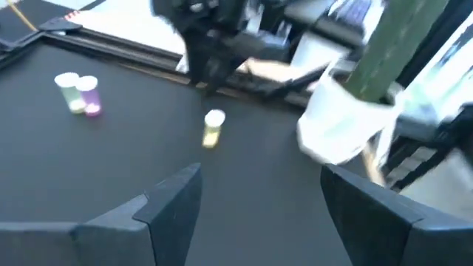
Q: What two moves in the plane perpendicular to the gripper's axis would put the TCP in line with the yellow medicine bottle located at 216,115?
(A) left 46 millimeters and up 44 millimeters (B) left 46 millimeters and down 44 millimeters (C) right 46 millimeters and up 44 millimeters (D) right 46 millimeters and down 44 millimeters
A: B
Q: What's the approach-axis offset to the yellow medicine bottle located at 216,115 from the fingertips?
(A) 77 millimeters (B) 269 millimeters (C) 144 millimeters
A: B
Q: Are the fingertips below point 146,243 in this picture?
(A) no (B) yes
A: A
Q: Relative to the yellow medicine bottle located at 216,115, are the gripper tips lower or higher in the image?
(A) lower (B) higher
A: A
